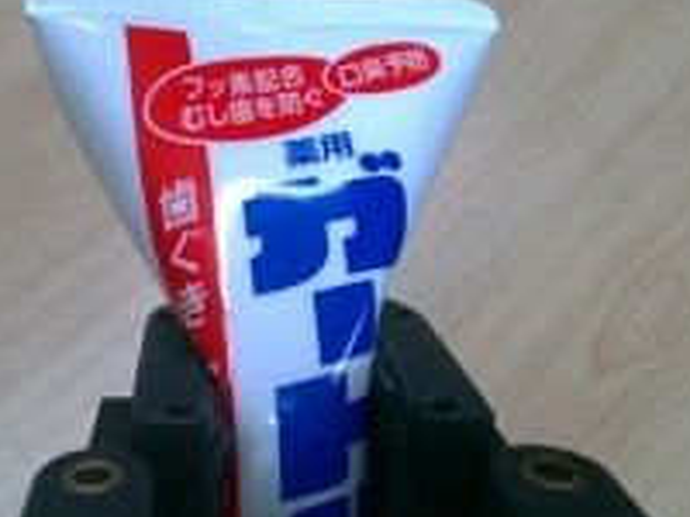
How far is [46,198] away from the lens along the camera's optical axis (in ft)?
0.712

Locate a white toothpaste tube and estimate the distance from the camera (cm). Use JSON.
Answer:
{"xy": [298, 246], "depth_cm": 8.7}

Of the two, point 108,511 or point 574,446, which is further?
point 574,446

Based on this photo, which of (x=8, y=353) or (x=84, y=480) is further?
(x=8, y=353)

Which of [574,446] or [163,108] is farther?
[574,446]

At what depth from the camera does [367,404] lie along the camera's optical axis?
9.2 centimetres

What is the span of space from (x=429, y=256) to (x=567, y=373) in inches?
2.10

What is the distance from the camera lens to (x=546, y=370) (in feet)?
0.775

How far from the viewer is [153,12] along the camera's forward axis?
8.3 centimetres

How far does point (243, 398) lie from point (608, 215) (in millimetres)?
203

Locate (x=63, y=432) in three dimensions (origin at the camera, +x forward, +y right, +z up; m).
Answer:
(0.192, -0.076, -0.047)

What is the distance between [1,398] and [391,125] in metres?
0.152

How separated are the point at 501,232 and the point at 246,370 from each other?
176 mm

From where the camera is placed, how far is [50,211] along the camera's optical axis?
21.6 cm

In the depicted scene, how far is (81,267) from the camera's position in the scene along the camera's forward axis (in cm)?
21.2

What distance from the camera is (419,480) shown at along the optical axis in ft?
0.263

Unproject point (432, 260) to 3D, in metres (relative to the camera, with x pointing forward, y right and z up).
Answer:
(0.241, 0.026, -0.001)

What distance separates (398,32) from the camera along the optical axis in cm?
9.0
